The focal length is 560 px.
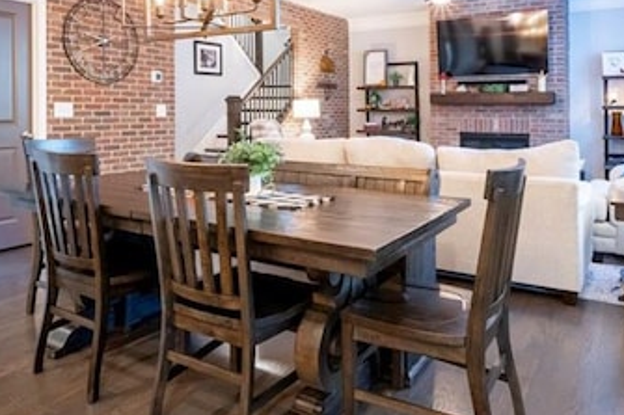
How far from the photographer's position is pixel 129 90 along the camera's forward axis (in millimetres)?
5209

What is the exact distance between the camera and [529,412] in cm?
227

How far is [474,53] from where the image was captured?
24.1 feet

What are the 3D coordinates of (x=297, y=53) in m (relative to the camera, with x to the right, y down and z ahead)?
(-0.22, -2.22, 7.84)

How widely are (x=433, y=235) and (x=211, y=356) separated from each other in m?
1.26

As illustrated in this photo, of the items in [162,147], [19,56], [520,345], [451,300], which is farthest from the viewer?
[162,147]

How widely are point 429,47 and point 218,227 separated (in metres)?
7.07

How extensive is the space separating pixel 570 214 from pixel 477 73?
14.6 ft

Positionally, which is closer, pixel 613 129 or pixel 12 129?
pixel 12 129

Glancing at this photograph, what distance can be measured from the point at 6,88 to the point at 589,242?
451 centimetres

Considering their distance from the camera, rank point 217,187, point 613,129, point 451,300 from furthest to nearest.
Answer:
point 613,129, point 451,300, point 217,187

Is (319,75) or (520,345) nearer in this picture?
(520,345)

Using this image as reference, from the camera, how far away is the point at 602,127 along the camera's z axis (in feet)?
24.2

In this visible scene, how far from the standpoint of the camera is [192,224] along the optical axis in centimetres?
204

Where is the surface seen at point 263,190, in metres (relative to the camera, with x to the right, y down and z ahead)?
(-0.24, -0.09, 2.73)

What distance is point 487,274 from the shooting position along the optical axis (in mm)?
1729

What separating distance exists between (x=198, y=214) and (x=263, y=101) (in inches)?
230

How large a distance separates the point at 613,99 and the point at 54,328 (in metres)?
7.05

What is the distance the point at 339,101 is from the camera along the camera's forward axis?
889cm

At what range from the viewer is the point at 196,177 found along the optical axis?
1736 mm

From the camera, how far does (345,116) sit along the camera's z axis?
356 inches

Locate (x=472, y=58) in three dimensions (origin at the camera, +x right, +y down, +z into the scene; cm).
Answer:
(211, -199, 736)

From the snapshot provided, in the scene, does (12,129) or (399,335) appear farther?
(12,129)
